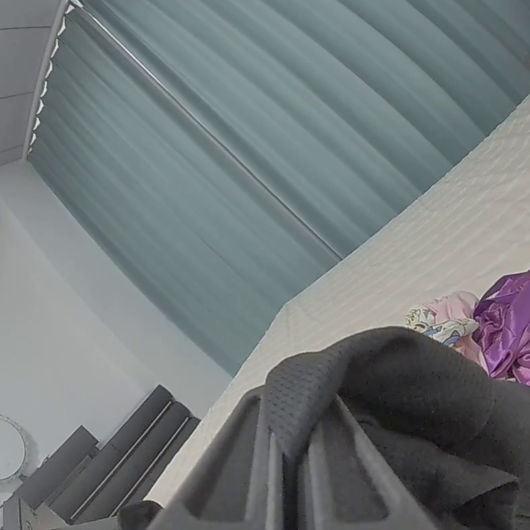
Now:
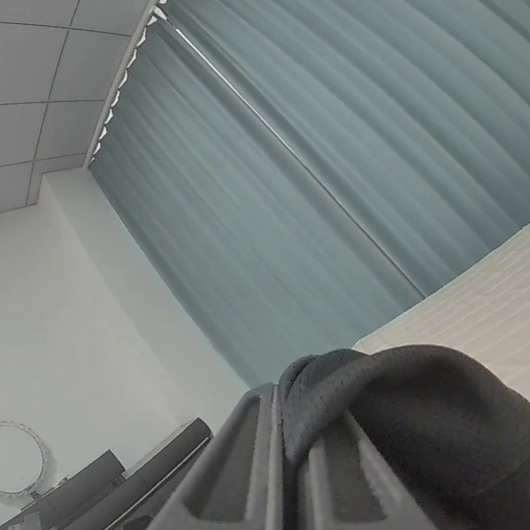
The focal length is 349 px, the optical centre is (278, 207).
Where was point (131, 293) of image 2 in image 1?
[83, 277]
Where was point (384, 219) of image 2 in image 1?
[301, 190]
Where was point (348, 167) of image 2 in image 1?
[264, 143]
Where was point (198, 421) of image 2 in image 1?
[160, 388]
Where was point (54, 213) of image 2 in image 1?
[0, 209]
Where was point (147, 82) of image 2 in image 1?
[71, 71]
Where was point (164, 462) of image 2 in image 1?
[133, 429]
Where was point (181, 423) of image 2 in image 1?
[145, 391]
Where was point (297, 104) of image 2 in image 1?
[212, 86]
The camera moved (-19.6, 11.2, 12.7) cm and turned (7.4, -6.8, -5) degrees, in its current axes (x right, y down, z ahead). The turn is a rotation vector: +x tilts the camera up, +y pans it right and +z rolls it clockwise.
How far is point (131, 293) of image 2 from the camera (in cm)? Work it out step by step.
Match in image 1: (83, 277)
Lens distortion: too large to triangulate
Estimated depth: about 256.6 cm
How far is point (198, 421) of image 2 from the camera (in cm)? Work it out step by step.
Match in image 1: (160, 388)
Lens distortion: too large to triangulate
Estimated depth: about 220.9 cm
